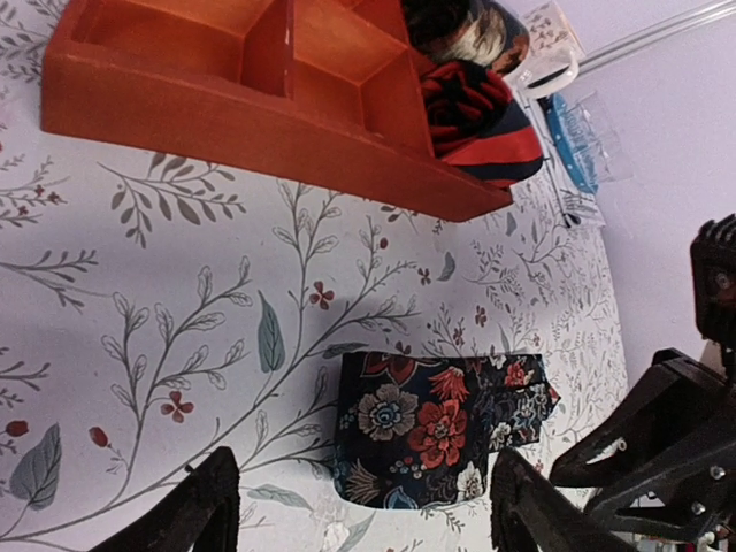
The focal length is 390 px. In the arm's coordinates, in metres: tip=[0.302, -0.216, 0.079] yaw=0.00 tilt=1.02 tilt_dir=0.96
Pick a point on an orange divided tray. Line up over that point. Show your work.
Orange divided tray: pixel (290, 89)
Going straight down, the gripper lands at: (242, 439)
Offset right in the image: about -0.018 m (as if seen from straight overhead; perspective puts the point's pixel right of the landing spot)
Offset up in the image: about 0.131 m
Image right, in the arm's axes = (cos(yaw), sin(yaw)) = (cos(0.00), sin(0.00)) = (1.000, 0.000)
Image up, in the arm's axes = (-sin(yaw), cos(yaw)) = (0.000, 1.000)
Move = offset right * image right + offset up * image up = -0.018 * (1.000, 0.000) + 0.131 * (0.000, 1.000) = (-0.018, 0.131) m
Goal = tip + move = (0.302, -0.216) + (-0.018, 0.131) = (0.284, -0.085) m
Length of the move = sqrt((-0.018)^2 + 0.131^2) = 0.132 m
Already lined up (within 0.02 m)? 0.132 >= 0.02, so no
